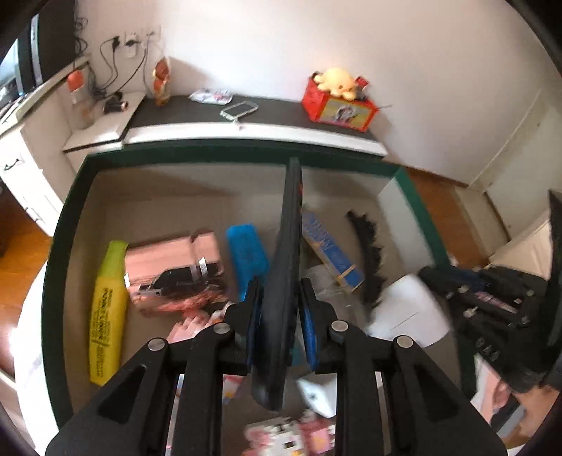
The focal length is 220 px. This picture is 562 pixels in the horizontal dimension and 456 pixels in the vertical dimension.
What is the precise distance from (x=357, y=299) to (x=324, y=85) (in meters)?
0.936

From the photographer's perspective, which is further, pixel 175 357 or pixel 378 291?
pixel 378 291

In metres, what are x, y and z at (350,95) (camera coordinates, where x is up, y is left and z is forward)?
(0.596, -0.329, 0.777)

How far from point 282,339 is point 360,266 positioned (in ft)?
0.359

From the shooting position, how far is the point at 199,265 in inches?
4.06

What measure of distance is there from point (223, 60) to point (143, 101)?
41.4cm

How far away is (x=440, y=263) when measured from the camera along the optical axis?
0.136 meters

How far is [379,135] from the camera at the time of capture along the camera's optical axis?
1267 millimetres

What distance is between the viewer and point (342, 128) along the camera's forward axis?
927 mm

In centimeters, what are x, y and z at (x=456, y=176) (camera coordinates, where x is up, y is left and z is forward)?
(63.6, -210.2, 180.9)

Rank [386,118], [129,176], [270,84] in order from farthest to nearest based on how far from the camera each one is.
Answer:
[386,118], [270,84], [129,176]

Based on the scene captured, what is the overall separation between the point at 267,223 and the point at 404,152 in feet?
5.698

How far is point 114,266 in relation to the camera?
4.46 inches

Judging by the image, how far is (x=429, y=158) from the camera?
151.4 cm

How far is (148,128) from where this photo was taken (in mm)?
653

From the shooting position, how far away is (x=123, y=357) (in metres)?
0.095

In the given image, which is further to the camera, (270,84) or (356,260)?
(270,84)

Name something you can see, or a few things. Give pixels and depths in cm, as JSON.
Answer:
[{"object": "yellow marker", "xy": [105, 316], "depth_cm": 9.7}]
